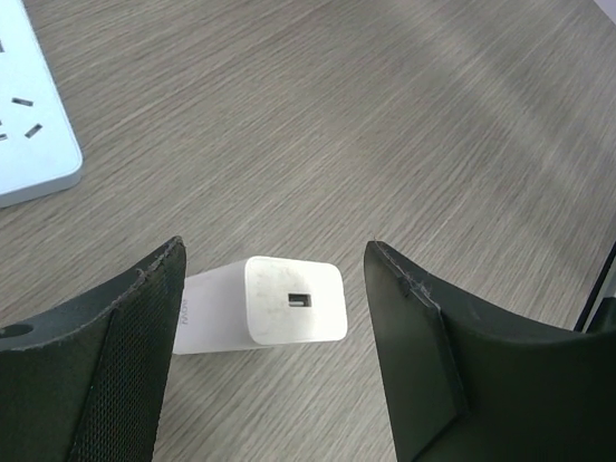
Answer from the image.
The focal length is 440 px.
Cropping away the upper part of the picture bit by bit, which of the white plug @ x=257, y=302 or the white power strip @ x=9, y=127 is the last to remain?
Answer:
The white plug.
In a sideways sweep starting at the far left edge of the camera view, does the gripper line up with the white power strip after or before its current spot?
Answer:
Before.
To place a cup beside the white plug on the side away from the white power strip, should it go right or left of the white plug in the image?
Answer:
Right.
